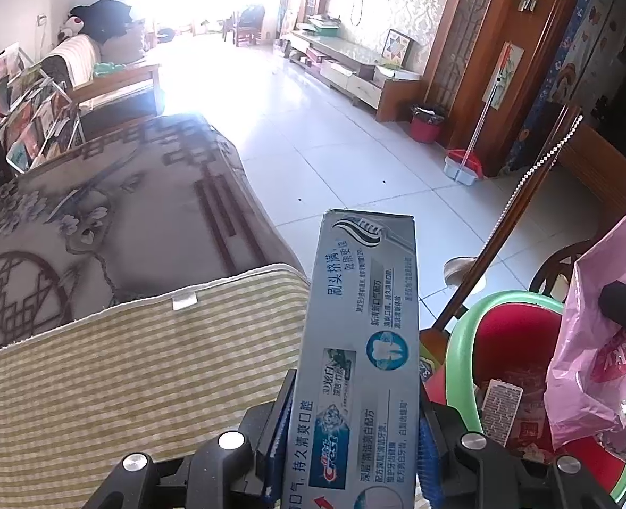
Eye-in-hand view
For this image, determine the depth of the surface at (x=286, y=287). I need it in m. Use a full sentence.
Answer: In camera coordinates, the surface at (x=286, y=287) has a depth of 0.316 m.
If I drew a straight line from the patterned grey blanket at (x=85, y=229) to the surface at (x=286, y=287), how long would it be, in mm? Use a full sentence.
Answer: Measured point to point, the patterned grey blanket at (x=85, y=229) and the surface at (x=286, y=287) are 288 mm apart.
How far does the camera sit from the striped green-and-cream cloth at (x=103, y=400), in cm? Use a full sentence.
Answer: The striped green-and-cream cloth at (x=103, y=400) appears at a camera distance of 22.2 cm.
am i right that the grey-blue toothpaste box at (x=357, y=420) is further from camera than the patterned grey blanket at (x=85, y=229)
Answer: no
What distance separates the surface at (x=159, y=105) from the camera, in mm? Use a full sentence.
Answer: From where the picture was taken, the surface at (x=159, y=105) is about 1671 mm away.
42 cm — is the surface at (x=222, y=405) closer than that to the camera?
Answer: yes
